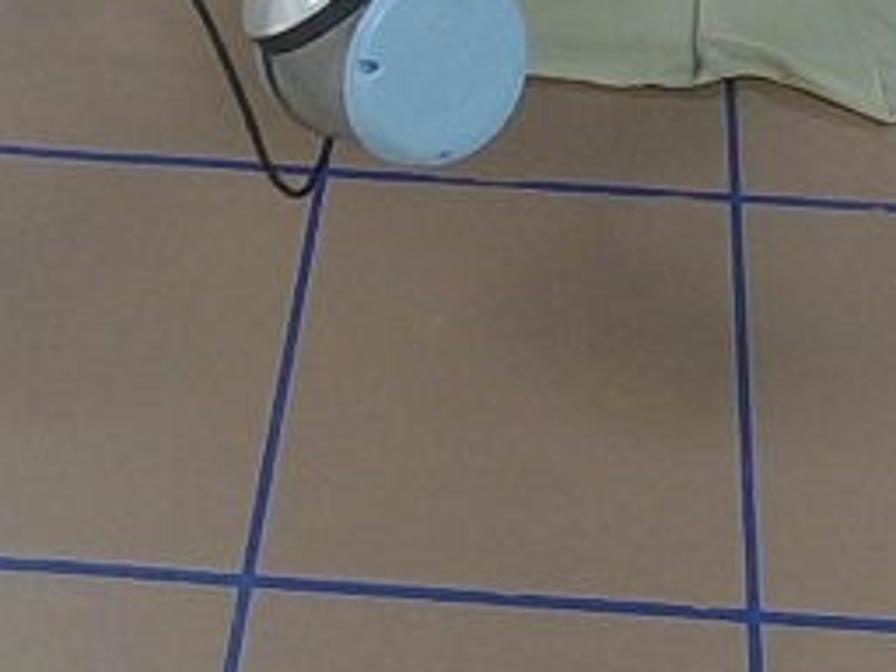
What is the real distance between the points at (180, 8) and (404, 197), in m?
0.36
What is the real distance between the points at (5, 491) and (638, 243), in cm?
59.0
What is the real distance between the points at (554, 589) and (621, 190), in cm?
39.6
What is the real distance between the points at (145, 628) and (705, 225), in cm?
60.4
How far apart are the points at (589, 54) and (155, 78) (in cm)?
44.6
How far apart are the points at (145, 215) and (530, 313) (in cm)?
37.7
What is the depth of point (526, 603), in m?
1.01
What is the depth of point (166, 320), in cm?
115.6
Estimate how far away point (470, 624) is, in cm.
100.3
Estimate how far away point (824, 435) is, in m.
1.09
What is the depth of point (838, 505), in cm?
105.7
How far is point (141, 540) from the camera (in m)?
1.04
